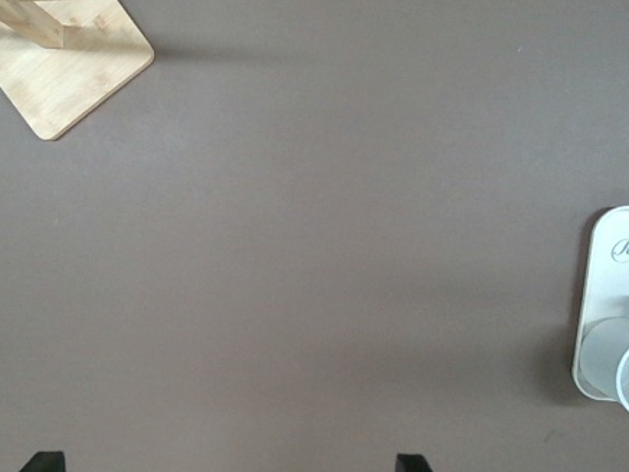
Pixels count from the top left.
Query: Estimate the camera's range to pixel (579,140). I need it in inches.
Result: about 25.3 inches
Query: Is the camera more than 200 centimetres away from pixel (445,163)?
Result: no
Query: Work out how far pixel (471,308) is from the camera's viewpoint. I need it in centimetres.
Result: about 64.8 centimetres
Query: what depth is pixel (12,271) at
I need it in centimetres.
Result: about 61.7 centimetres
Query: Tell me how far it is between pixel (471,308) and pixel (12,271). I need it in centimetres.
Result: about 53.1 centimetres
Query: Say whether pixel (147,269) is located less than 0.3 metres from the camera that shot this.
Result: no
